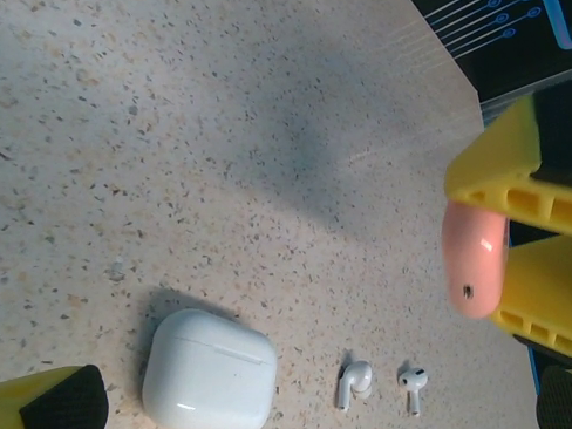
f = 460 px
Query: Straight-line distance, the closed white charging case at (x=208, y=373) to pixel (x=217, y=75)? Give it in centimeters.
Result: 15.6
